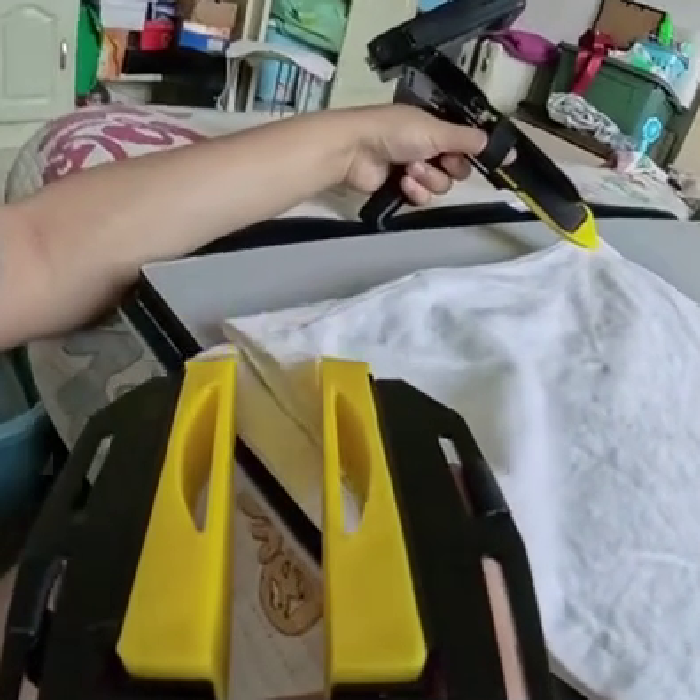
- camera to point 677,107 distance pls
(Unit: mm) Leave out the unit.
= 2189
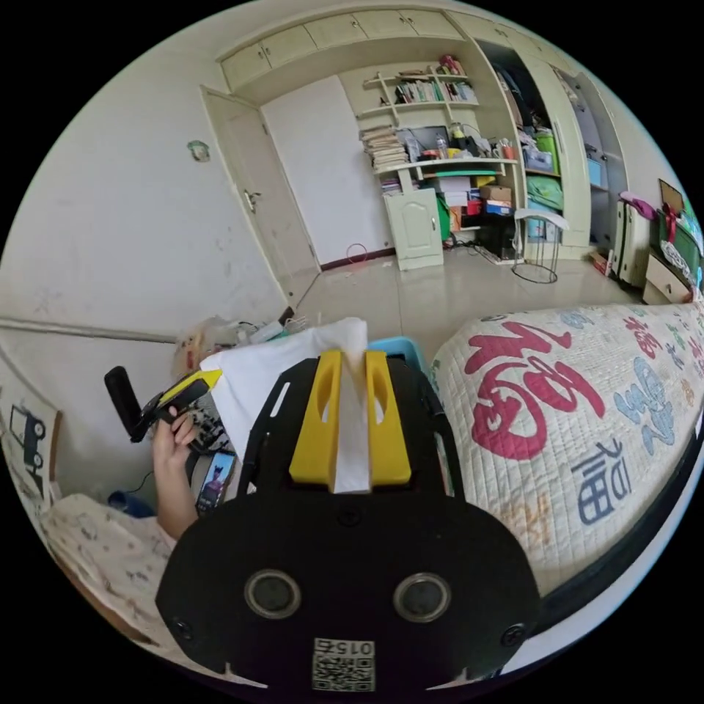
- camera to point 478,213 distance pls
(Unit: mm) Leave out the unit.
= 1789
